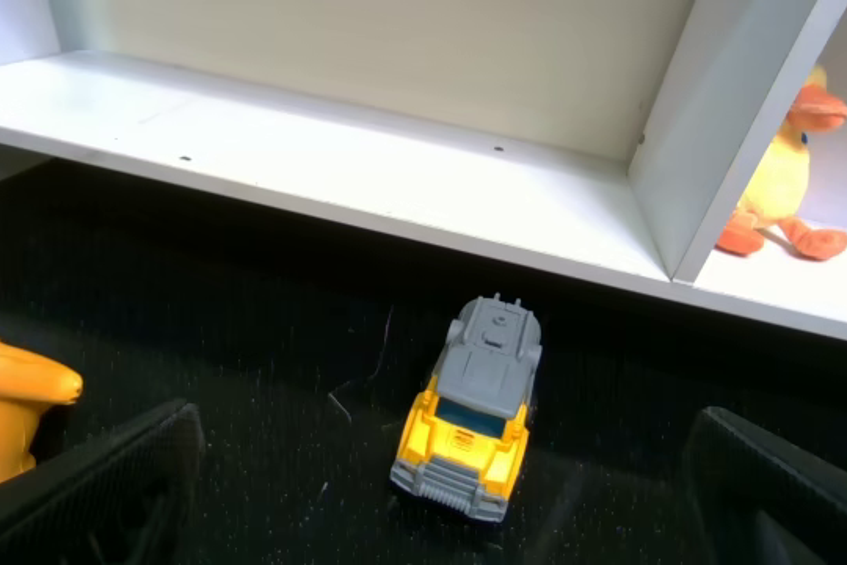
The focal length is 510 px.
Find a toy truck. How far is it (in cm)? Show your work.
Position in the image: (465, 437)
Opposite edges: (443, 504), (510, 304)
Span in pixels = √((510 − 443)² + (504 − 304)²) = 211 px
Real span ≈ 10.4 cm
Distance from the camera = focal length × real span / span in pixels = 510 × 10.4 / 211 = 25.1 cm
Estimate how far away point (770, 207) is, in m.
0.32
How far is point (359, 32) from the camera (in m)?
0.43
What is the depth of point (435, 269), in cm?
43.0
